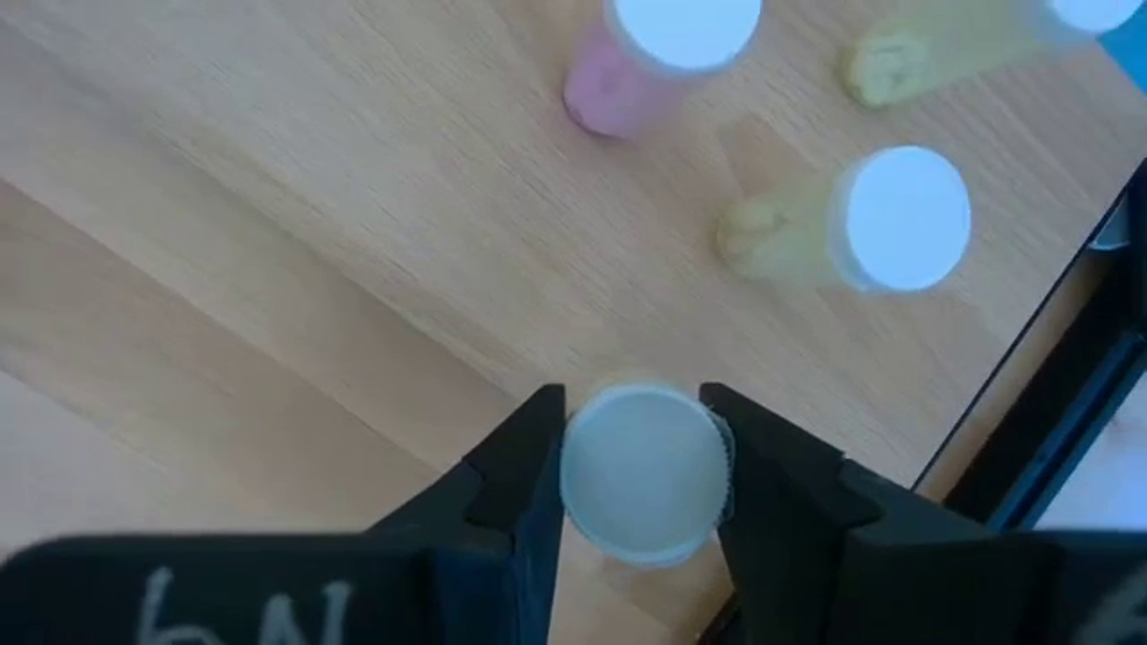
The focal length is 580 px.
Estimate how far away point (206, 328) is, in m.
0.184
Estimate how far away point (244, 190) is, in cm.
14.1
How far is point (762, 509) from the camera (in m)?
0.077
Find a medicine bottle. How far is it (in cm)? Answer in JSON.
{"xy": [644, 470], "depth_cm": 9.0}
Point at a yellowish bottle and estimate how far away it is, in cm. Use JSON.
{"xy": [859, 223], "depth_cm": 10.4}
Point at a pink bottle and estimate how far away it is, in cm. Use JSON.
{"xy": [649, 52], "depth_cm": 9.5}
